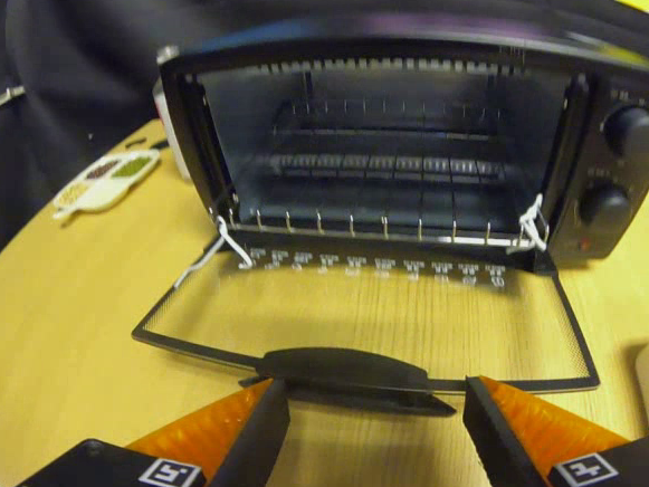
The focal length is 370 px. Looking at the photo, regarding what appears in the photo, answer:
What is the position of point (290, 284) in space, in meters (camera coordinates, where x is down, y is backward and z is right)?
(0.036, -0.282, -0.026)

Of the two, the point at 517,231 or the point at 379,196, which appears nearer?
the point at 517,231

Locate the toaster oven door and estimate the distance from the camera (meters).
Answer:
(375, 321), 0.246 meters

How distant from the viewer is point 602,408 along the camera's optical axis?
0.160 meters

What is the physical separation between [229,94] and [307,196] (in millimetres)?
125

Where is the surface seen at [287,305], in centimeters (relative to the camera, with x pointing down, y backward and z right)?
(5.3, -26.8, -2.8)

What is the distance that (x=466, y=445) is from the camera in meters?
0.169

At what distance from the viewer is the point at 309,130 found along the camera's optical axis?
37.2cm

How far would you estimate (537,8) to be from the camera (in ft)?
1.518

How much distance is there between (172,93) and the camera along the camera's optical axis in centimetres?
21.0

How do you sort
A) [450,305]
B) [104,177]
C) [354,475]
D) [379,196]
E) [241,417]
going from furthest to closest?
[104,177] > [379,196] > [450,305] > [354,475] > [241,417]

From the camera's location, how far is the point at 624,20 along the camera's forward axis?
41.1cm

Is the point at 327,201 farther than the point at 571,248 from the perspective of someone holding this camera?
Yes

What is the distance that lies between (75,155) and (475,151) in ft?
2.858

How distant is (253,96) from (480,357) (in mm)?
295

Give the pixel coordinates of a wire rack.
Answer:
(381,166)

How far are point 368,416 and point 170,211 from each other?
313 millimetres

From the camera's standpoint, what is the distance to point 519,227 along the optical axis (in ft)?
0.751

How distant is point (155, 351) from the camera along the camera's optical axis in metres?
0.252

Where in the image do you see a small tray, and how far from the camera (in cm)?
[107,179], 45.0 cm
